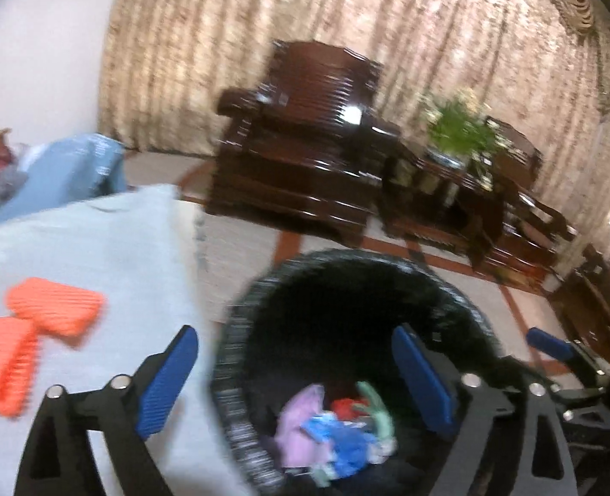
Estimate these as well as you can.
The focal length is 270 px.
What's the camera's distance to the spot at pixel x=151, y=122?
about 168.7 cm

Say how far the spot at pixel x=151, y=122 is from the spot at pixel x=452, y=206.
about 251.7 cm

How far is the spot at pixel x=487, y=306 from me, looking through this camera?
about 117.4 cm

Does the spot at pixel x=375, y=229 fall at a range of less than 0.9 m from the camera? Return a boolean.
false

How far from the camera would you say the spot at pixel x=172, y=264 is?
about 25.2 cm

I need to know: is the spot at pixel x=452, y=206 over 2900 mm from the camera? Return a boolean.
false

